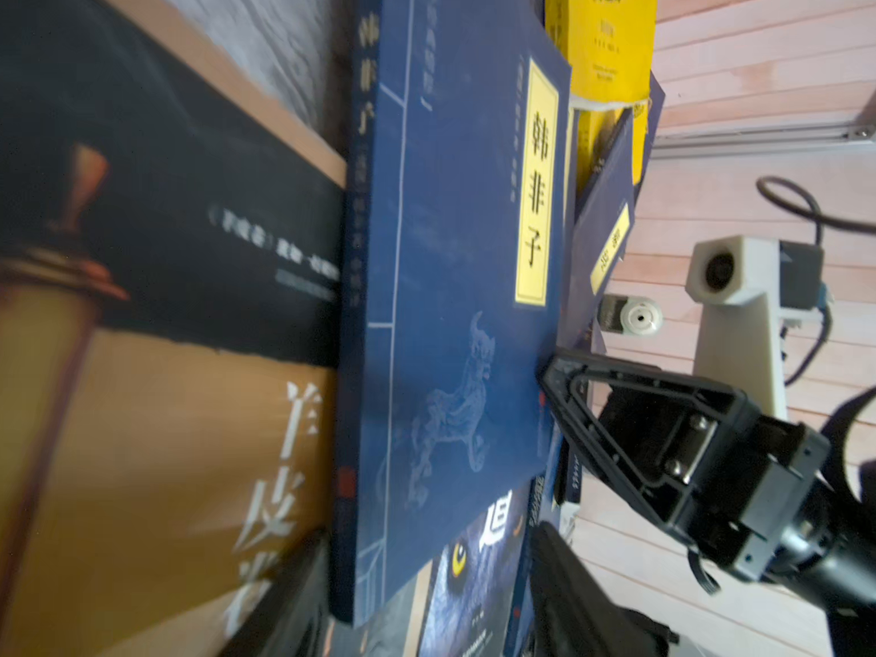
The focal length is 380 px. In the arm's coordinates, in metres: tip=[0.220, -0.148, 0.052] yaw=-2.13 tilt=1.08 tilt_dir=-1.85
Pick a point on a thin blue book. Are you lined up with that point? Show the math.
Thin blue book: pixel (455, 239)
Going straight down, the gripper lands at: (391, 521)
Error right in the picture ≈ 0.038 m
Error up in the picture ≈ 0.067 m
Picture right, in the arm's axes = (cos(yaw), sin(yaw)) = (cos(-2.13), sin(-2.13)) = (-0.531, -0.848)
Picture up, in the arm's axes = (-sin(yaw), cos(yaw)) = (0.848, -0.531)
Move = error right × picture right + error up × picture up = 0.038 × (-0.531, -0.848) + 0.067 × (0.848, -0.531) = (0.037, -0.068) m
New position = tip + move = (0.220, -0.148) + (0.037, -0.068) = (0.257, -0.216) m
Distance to move = √(0.037² + (-0.068)²) = 0.077 m
Lined up (within 0.02 m)? 0.077 ≥ 0.02, so no
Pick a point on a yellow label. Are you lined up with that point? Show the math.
Yellow label: pixel (542, 99)
Going straight down, the gripper lands at: (391, 521)
Error right in the picture ≈ 0.112 m
Error up in the picture ≈ 0.122 m
Picture right, in the arm's axes = (cos(yaw), sin(yaw)) = (cos(-2.13), sin(-2.13)) = (-0.531, -0.848)
Picture up, in the arm's axes = (-sin(yaw), cos(yaw)) = (0.848, -0.531)
Move = error right × picture right + error up × picture up = 0.112 × (-0.531, -0.848) + 0.122 × (0.848, -0.531) = (0.044, -0.160) m
New position = tip + move = (0.220, -0.148) + (0.044, -0.160) = (0.264, -0.308) m
Distance to move = √(0.044² + (-0.160)²) = 0.166 m
Lined up (within 0.02 m)? 0.166 ≥ 0.02, so no
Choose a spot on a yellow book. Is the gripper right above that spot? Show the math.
Yellow book: pixel (599, 6)
Going straight down, the gripper lands at: (391, 521)
Error right in the picture ≈ 0.197 m
Error up in the picture ≈ 0.187 m
Picture right, in the arm's axes = (cos(yaw), sin(yaw)) = (cos(-2.13), sin(-2.13)) = (-0.531, -0.848)
Picture up, in the arm's axes = (-sin(yaw), cos(yaw)) = (0.848, -0.531)
Move = error right × picture right + error up × picture up = 0.197 × (-0.531, -0.848) + 0.187 × (0.848, -0.531) = (0.054, -0.266) m
New position = tip + move = (0.220, -0.148) + (0.054, -0.266) = (0.274, -0.414) m
Distance to move = √(0.054² + (-0.266)²) = 0.271 m
Lined up (within 0.02 m)? 0.271 ≥ 0.02, so no
